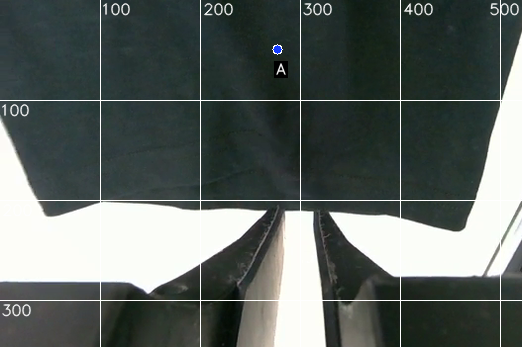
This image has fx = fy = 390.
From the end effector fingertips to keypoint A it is three inches.
